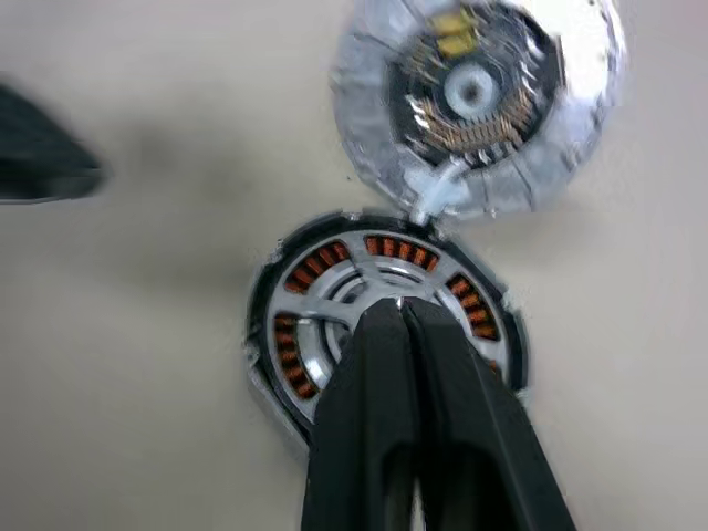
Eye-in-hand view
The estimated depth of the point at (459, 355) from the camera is 0.069 m.
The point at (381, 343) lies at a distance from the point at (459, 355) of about 0.013 m.
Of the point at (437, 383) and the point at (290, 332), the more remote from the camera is the point at (290, 332).
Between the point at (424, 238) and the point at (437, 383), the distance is 0.078 m.
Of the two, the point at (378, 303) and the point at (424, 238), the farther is the point at (424, 238).
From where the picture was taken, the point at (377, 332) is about 0.076 m away.
